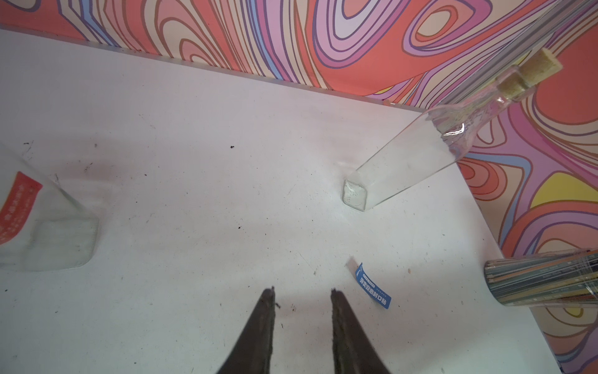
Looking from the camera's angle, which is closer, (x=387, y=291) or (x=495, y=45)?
(x=387, y=291)

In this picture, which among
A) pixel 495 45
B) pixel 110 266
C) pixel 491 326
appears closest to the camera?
pixel 110 266

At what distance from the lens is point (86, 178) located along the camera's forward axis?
249 millimetres

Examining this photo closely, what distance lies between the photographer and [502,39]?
0.51 m

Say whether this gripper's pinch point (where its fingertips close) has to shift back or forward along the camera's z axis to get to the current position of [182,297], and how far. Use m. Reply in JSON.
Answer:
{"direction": "forward", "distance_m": 0.144}

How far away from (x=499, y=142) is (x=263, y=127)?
0.64 m

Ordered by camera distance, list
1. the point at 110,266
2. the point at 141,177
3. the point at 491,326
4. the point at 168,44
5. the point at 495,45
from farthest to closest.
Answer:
the point at 495,45, the point at 491,326, the point at 168,44, the point at 141,177, the point at 110,266

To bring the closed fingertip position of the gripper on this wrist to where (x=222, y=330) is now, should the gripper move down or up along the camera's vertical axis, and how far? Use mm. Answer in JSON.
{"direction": "down", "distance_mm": 108}

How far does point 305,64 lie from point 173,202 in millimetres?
375

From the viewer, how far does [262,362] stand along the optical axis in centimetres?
5.8

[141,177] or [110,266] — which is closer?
[110,266]

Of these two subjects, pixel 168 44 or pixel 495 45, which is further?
pixel 495 45

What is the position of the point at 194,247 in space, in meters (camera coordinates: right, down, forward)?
(-0.133, 0.075, 0.264)

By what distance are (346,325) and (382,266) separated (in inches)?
12.71

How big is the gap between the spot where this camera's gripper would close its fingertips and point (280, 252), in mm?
214

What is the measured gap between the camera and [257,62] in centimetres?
43.3

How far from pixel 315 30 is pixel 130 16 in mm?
306

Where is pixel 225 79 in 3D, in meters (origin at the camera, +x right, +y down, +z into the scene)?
(-0.140, -0.182, 0.392)

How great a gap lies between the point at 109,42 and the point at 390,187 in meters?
0.50

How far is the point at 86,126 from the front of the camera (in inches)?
10.70

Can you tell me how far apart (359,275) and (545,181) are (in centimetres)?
52.7

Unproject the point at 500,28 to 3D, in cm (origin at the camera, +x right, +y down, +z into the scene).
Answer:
(46.5, -33.6, 48.5)

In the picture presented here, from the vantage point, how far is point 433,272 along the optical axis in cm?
39.4

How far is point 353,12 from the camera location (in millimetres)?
398

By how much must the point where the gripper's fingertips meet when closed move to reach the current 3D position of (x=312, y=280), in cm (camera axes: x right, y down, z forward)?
(1.7, 8.1, 20.8)

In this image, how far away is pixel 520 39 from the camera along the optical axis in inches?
20.18

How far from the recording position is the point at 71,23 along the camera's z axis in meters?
0.31
